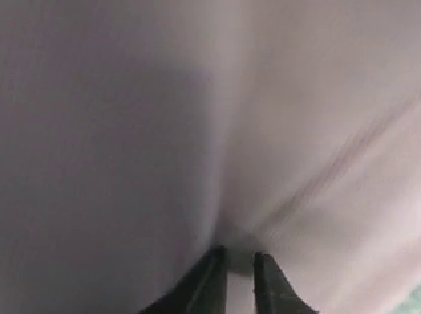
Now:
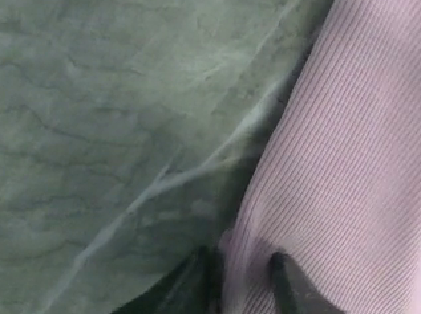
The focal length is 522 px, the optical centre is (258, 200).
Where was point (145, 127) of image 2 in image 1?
out of view
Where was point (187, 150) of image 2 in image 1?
out of view
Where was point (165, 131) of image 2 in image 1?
out of view
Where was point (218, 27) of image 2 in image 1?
out of view
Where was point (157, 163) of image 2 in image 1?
out of view
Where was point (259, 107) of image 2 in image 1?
out of view
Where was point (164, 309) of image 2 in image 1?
on the gripper
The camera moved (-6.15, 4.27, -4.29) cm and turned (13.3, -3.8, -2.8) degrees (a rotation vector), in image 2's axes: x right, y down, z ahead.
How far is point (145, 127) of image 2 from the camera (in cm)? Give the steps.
Match in image 1: out of view, so can't triangulate
Estimated depth ≈ 12.3 cm
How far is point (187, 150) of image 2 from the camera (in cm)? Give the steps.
Match in image 1: out of view, so can't triangulate
Estimated depth ≈ 13.2 cm
